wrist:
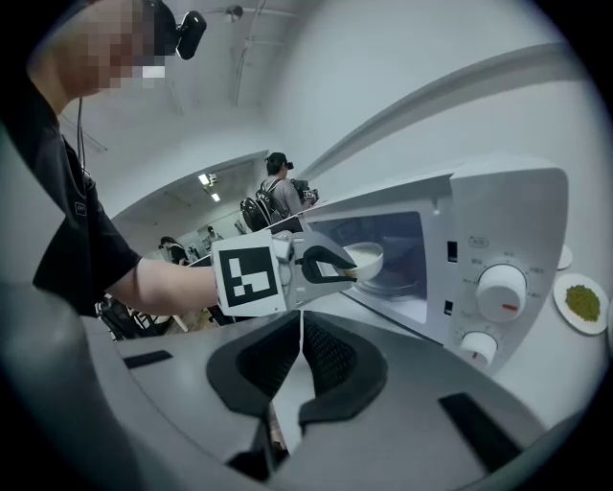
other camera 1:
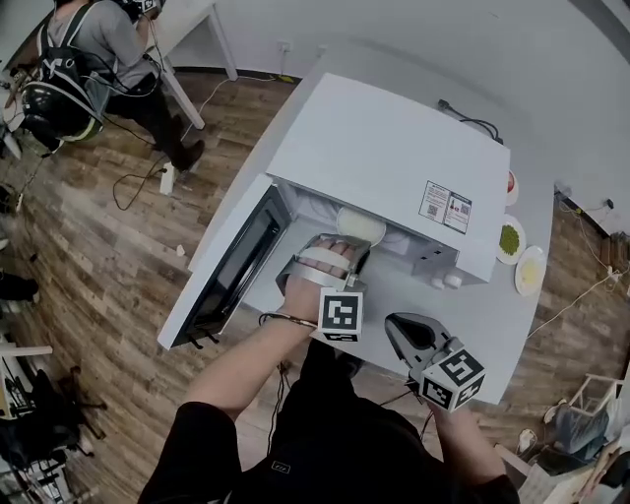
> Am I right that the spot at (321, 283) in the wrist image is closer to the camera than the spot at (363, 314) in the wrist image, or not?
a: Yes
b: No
a
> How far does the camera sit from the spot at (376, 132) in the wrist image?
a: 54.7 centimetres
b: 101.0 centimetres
b
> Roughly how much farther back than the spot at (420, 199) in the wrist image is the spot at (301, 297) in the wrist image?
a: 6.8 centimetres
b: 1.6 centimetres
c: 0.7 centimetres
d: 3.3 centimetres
a
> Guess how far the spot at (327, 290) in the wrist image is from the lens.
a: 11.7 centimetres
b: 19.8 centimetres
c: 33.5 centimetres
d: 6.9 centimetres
b
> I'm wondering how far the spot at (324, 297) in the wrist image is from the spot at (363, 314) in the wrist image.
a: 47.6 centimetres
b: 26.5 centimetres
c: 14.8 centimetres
c
